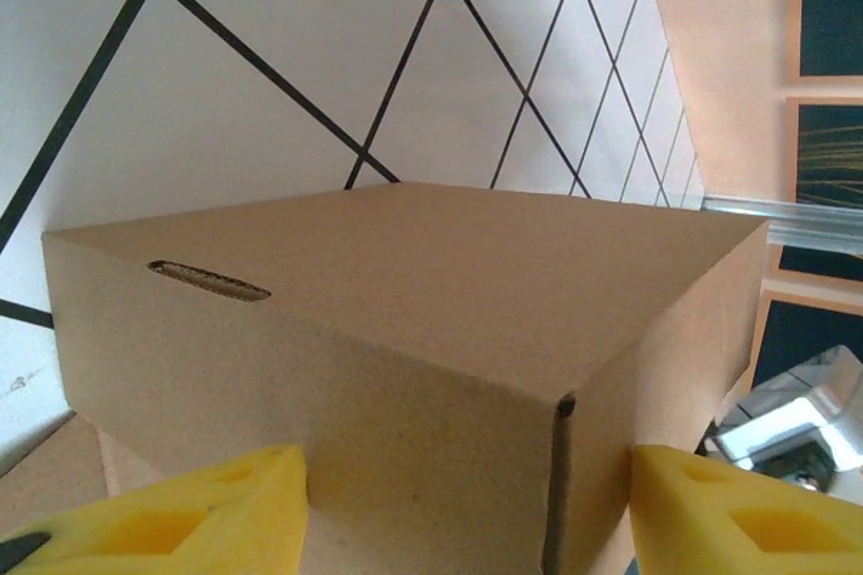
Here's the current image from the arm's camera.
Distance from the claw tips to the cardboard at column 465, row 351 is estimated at 2.8 centimeters.
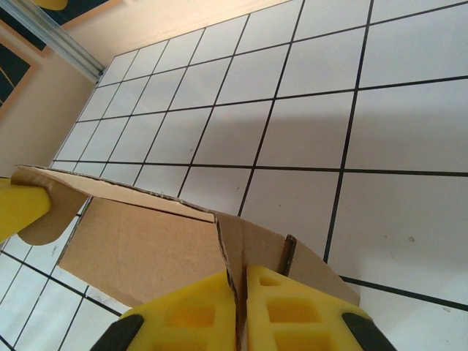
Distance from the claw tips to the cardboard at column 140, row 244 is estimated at 8.3 centimeters.
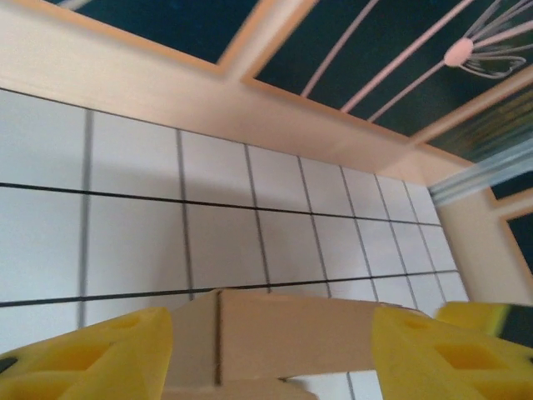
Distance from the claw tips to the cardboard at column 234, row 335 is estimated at 10.2 centimeters.
